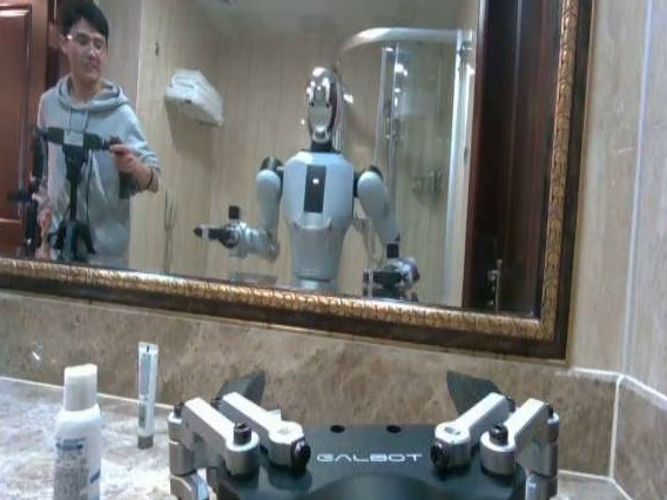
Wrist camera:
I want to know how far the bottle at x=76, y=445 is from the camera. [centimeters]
35.7 cm
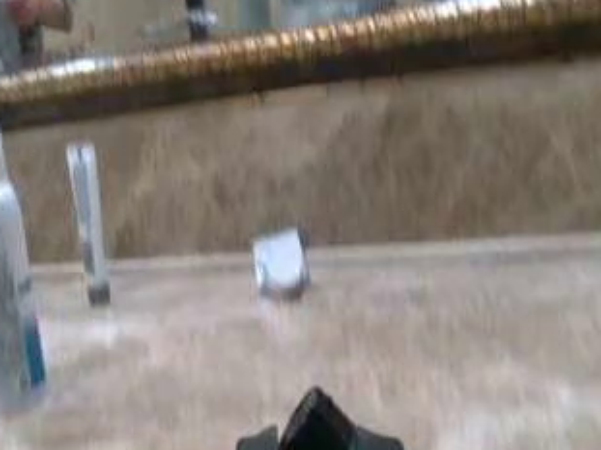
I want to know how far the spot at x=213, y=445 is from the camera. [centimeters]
34.3 cm
